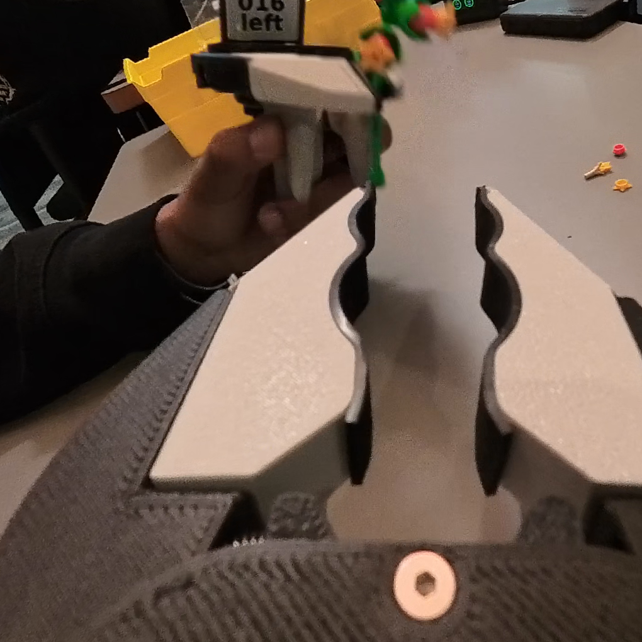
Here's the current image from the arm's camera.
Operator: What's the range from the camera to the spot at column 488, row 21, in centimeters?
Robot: Approx. 55.7 cm
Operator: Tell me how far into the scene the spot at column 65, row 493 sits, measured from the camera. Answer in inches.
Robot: Approx. 2.9 in
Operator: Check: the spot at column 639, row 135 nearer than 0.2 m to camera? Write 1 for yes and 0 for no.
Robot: 0
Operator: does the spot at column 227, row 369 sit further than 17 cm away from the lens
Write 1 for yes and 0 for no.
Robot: 0
